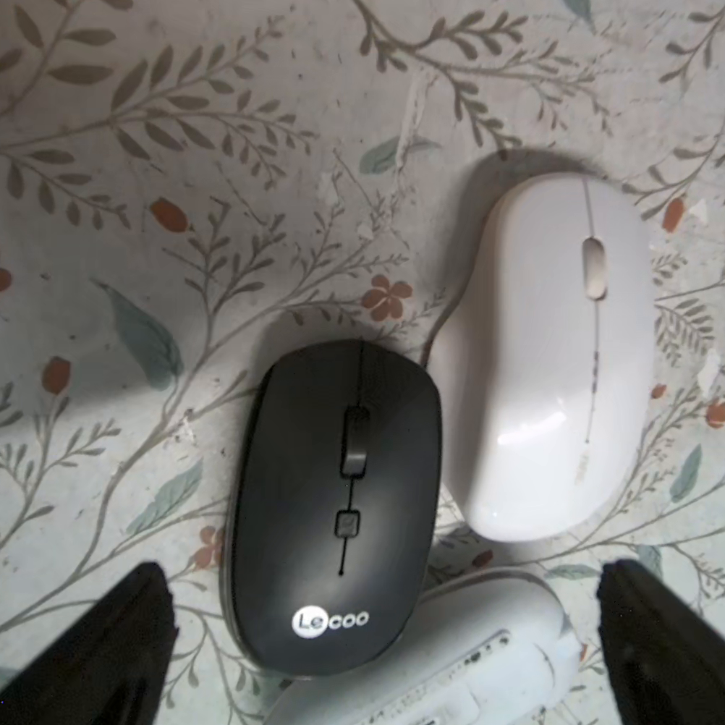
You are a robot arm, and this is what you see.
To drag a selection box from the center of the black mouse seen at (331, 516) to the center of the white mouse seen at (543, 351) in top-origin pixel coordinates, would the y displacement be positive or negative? negative
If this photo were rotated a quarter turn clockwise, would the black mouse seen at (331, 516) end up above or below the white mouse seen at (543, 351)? above
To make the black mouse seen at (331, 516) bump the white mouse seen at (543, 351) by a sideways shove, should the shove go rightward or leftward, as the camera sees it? rightward
